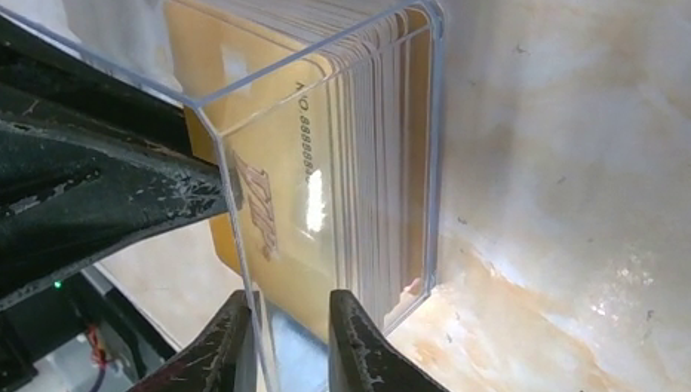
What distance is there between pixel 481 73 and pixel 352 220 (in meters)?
0.043

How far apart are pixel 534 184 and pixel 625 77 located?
3.4cm

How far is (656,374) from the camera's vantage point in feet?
0.478

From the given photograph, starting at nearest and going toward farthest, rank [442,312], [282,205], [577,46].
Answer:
[577,46]
[282,205]
[442,312]

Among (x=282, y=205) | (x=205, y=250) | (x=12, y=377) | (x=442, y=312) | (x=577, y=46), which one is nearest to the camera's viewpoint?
(x=577, y=46)

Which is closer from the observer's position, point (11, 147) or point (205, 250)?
point (11, 147)

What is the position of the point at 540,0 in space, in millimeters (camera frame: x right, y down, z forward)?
(36, -36, 123)

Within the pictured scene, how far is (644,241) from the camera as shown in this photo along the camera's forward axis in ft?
0.432

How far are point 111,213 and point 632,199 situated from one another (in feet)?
0.402

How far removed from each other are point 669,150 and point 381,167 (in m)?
0.058

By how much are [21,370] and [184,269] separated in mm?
256

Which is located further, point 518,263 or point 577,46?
point 518,263

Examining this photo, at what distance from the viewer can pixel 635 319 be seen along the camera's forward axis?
142 mm

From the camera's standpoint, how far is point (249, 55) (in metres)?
0.139

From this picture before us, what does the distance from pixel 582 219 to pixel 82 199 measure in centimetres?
11.9

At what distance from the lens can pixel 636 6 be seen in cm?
11.1

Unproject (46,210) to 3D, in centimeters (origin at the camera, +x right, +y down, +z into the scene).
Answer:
(-7.6, 0.4, 15.9)

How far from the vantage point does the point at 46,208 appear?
0.520 feet

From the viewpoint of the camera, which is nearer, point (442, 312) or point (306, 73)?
point (306, 73)

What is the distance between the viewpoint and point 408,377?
0.093 meters

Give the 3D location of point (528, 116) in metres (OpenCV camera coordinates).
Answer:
(0.038, -0.017, 0.137)

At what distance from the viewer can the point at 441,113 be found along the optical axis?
15.4 cm

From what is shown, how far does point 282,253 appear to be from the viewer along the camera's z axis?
0.153 metres
